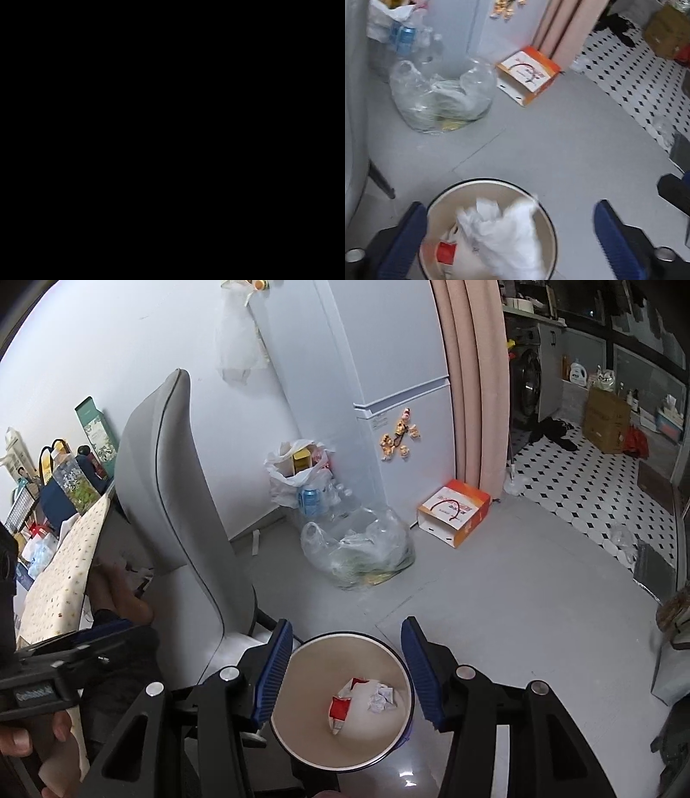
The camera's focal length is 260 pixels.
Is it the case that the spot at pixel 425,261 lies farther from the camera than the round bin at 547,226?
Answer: no
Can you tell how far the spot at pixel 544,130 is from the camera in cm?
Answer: 110.0
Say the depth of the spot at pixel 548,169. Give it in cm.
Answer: 100.5
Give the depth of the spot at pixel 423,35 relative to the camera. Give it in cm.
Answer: 83.9
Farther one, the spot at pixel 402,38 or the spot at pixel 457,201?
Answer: spot at pixel 402,38
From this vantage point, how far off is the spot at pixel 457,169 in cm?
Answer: 88.6
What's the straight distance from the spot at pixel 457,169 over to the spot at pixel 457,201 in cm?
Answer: 42.6
